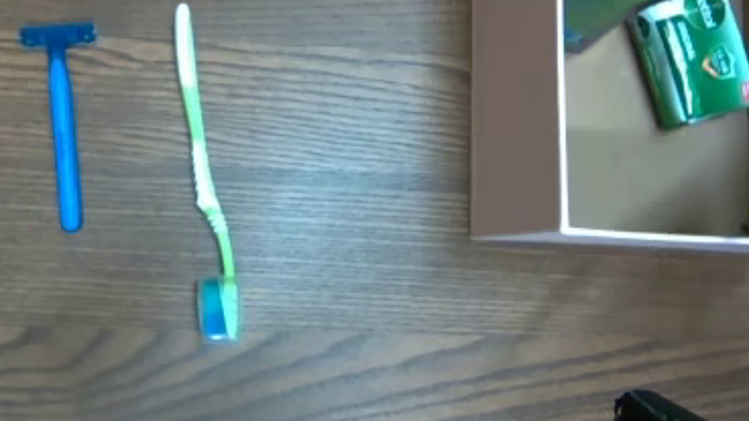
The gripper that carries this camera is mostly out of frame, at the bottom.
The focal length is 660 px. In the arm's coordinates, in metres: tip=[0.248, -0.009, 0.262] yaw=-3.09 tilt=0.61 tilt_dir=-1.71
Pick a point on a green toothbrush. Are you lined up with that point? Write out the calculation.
Green toothbrush: at (218, 289)
Going straight down, the gripper lands at: (224, 309)
Offset right in the picture ≈ -0.003 m
Offset up in the picture ≈ 0.010 m
Picture right, in the arm's axes = (cos(yaw), sin(yaw)) = (cos(-3.09), sin(-3.09)) = (-0.999, -0.052)
Picture up, in the arm's axes = (-sin(yaw), cos(yaw)) = (0.052, -0.999)
Move = offset right × picture right + offset up × picture up = -0.003 × (-0.999, -0.052) + 0.010 × (0.052, -0.999) = (0.004, -0.010) m
New position = tip + move = (0.248, -0.009) + (0.004, -0.010) = (0.252, -0.019) m
Distance to move = √(0.004² + (-0.010)²) = 0.011 m
Lined up (within 0.02 m)? 0.011 < 0.02, so yes
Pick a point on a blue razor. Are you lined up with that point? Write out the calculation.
Blue razor: at (55, 37)
Going straight down, the gripper lands at: (224, 309)
Offset right in the picture ≈ -0.097 m
Offset up in the picture ≈ 0.146 m
Picture right, in the arm's axes = (cos(yaw), sin(yaw)) = (cos(-3.09), sin(-3.09)) = (-0.999, -0.052)
Picture up, in the arm's axes = (-sin(yaw), cos(yaw)) = (0.052, -0.999)
Move = offset right × picture right + offset up × picture up = -0.097 × (-0.999, -0.052) + 0.146 × (0.052, -0.999) = (0.104, -0.141) m
New position = tip + move = (0.248, -0.009) + (0.104, -0.141) = (0.352, -0.150) m
Distance to move = √(0.104² + (-0.141)²) = 0.175 m
Lined up (within 0.02 m)? 0.175 ≥ 0.02, so no
